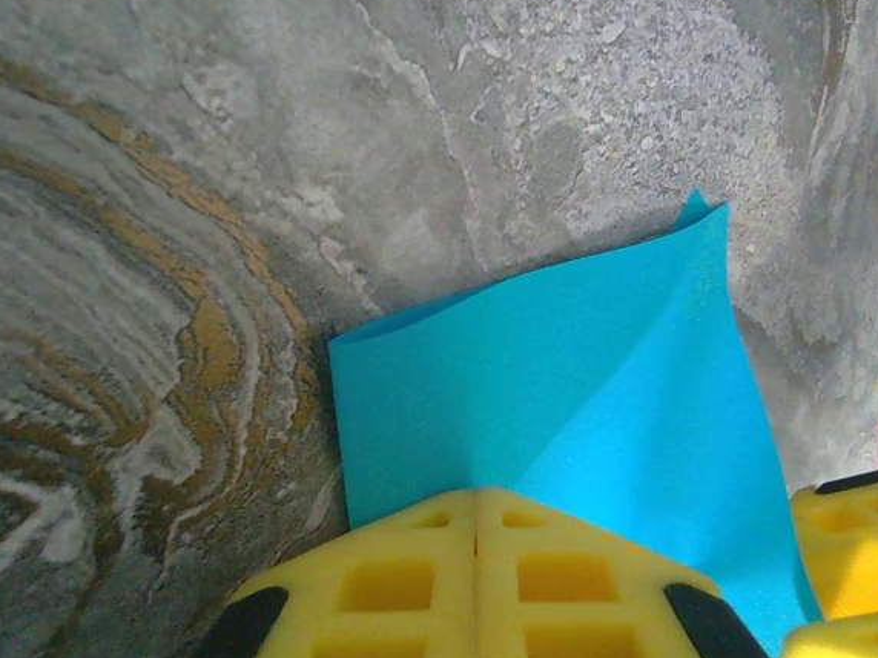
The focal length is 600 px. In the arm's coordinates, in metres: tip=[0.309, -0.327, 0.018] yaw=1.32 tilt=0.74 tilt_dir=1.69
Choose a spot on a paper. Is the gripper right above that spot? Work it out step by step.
Paper: at (577, 388)
Spot straight below the gripper: (462, 518)
Offset right in the picture ≈ 0.022 m
Offset up in the picture ≈ 0.017 m
Picture right, in the arm's axes = (cos(yaw), sin(yaw)) = (cos(1.32), sin(1.32)) = (0.248, 0.969)
Picture up, in the arm's axes = (-sin(yaw), cos(yaw)) = (-0.969, 0.248)
Move = offset right × picture right + offset up × picture up = 0.022 × (0.248, 0.969) + 0.017 × (-0.969, 0.248) = (-0.011, 0.026) m
Goal = tip + move = (0.309, -0.327) + (-0.011, 0.026) = (0.298, -0.301) m
Length of the move = √((-0.011)² + 0.026²) = 0.028 m
Lined up (within 0.02 m)? 0.028 ≥ 0.02, so no
